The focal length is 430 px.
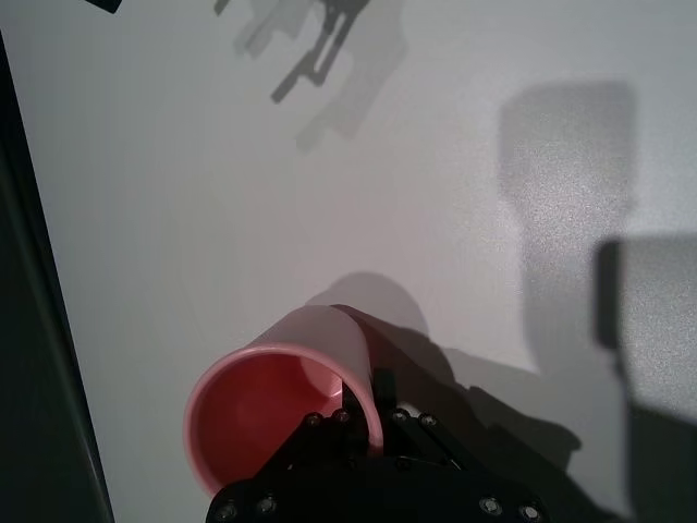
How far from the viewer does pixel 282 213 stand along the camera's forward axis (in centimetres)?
25.0

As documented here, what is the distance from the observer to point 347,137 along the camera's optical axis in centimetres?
22.6

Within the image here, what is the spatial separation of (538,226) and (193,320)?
0.23 metres

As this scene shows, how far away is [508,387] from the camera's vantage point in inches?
7.34

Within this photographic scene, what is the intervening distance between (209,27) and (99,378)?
0.956ft

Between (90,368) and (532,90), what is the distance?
38.8 centimetres

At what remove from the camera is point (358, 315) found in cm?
22.4

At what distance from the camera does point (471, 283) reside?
194mm

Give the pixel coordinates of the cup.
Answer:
(277, 420)

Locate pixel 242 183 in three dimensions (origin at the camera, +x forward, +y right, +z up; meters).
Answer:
(0.266, -0.064, 0.048)

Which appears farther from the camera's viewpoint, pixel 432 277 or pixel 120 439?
pixel 120 439

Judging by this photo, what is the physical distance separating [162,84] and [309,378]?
238mm

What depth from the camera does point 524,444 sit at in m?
0.18

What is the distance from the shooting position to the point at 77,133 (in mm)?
367

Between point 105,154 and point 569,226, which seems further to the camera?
point 105,154

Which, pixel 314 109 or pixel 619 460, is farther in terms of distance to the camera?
pixel 314 109

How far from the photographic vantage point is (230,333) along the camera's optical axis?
275mm

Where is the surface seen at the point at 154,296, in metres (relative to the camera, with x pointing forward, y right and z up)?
(0.317, -0.142, -0.027)
